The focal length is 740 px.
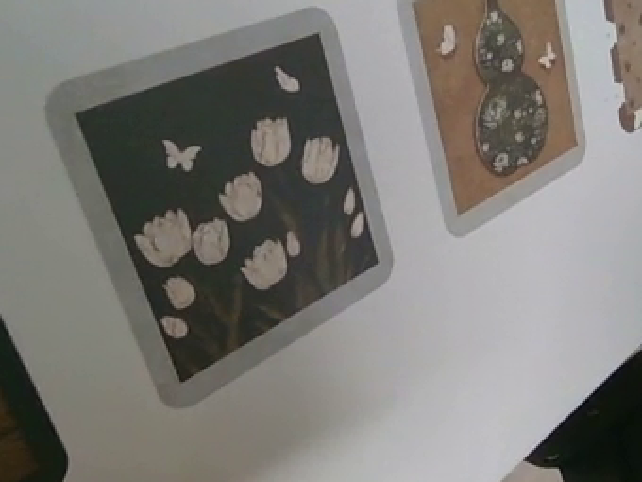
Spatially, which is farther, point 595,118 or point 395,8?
point 595,118

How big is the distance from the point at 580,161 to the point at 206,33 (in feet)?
0.25

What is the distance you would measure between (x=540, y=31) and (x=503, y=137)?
19 mm

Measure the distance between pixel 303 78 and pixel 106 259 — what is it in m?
0.03

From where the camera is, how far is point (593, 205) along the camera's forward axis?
133 millimetres

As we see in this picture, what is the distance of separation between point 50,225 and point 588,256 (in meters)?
0.10

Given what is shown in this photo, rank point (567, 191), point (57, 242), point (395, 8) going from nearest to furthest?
point (57, 242)
point (395, 8)
point (567, 191)

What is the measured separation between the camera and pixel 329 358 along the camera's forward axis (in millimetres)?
98

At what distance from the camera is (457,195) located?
0.361 ft

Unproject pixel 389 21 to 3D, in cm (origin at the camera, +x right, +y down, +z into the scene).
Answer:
(0.9, -2.9, 9.8)

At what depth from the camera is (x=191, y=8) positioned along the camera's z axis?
81 millimetres

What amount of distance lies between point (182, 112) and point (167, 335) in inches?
0.98

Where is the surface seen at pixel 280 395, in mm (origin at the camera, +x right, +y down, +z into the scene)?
(-5, 20, 94)

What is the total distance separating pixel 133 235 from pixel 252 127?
0.02m

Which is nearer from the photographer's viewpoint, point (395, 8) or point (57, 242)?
point (57, 242)

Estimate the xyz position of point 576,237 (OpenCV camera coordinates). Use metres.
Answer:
(0.046, -0.001, 0.130)

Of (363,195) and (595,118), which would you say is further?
(595,118)

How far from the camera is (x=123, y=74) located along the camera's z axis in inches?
3.06

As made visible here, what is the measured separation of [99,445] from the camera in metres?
0.08

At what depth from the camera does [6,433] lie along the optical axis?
7.4 centimetres

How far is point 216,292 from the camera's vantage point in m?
0.09

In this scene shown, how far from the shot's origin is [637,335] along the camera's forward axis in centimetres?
15.0

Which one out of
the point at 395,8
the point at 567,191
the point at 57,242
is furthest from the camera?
the point at 567,191
